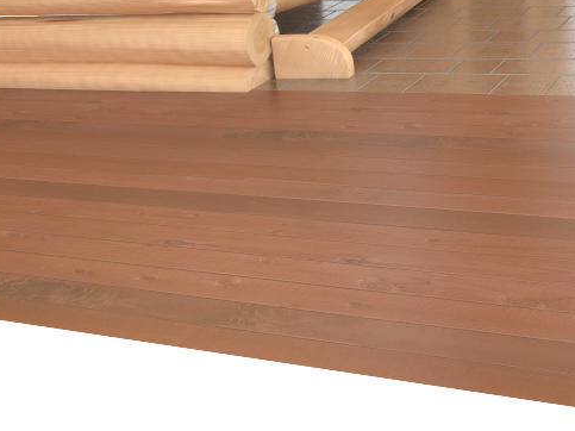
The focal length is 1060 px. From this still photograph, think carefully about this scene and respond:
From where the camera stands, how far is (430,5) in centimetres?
858

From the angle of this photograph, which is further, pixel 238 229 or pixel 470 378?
pixel 238 229

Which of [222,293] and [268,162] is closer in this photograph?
[222,293]

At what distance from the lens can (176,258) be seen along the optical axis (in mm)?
4162

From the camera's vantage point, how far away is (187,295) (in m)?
3.83

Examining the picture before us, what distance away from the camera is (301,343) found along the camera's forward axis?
340 centimetres

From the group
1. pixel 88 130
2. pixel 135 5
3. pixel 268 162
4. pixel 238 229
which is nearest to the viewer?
pixel 238 229

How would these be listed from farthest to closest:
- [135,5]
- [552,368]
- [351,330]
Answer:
[135,5], [351,330], [552,368]

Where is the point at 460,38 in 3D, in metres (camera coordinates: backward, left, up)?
(-7.30, -1.20, 1.23)

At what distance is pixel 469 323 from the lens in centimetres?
340

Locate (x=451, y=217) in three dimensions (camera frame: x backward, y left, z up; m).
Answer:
(-4.25, -0.66, -0.01)

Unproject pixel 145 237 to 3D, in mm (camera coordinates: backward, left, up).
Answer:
(-4413, 591, -91)

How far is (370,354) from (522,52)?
12.9ft

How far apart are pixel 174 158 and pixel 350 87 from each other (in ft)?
4.75

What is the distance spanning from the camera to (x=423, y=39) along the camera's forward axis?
291 inches

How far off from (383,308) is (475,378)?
55cm

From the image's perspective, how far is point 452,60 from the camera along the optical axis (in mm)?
6735

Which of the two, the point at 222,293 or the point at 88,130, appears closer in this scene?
the point at 222,293

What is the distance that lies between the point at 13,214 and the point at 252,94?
80.7 inches

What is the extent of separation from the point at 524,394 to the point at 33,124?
4.18m

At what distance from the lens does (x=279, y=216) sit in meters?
4.48

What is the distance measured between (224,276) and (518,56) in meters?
3.41

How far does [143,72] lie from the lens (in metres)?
6.87
